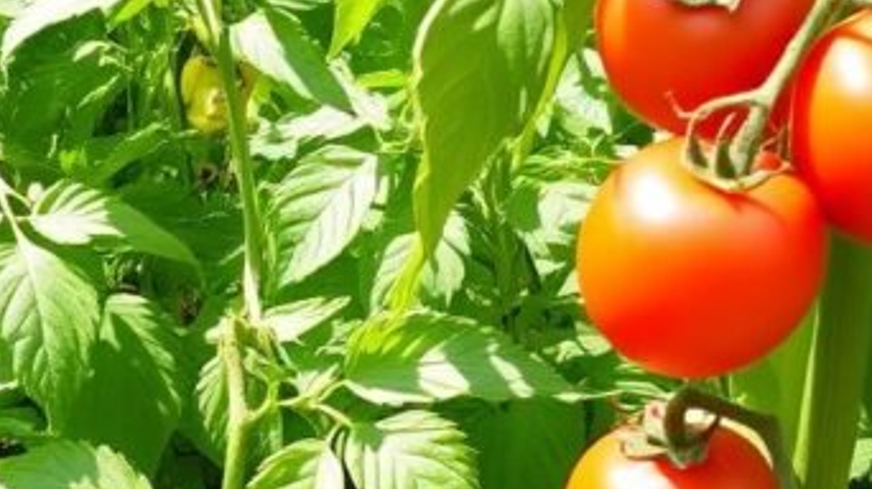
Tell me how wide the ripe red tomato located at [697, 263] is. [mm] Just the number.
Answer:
59
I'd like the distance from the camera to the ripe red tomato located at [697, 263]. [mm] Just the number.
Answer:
682
